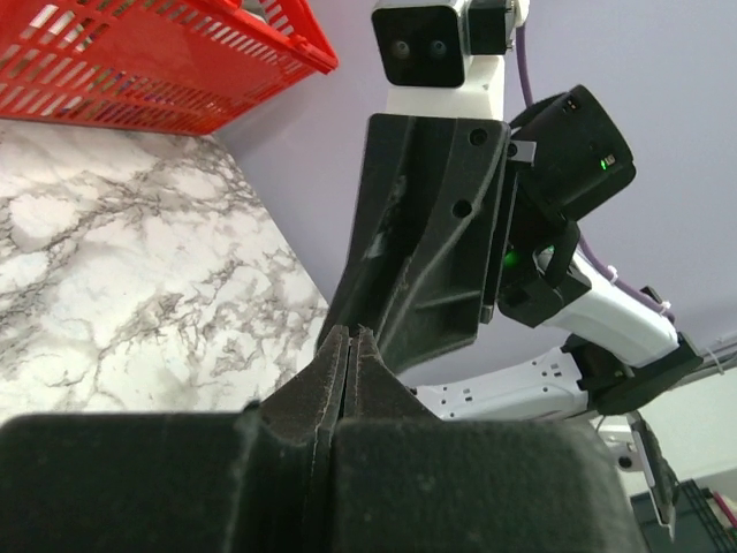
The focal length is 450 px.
Point (685, 300) appears at a camera distance of 0.722 m.
Looking at point (665, 24) and point (124, 179), the camera sits closer to point (124, 179).
Depth-wise, point (496, 410) exceeds point (499, 273) by 0.296 m.
Point (692, 375) is at a depth of 0.726 m.
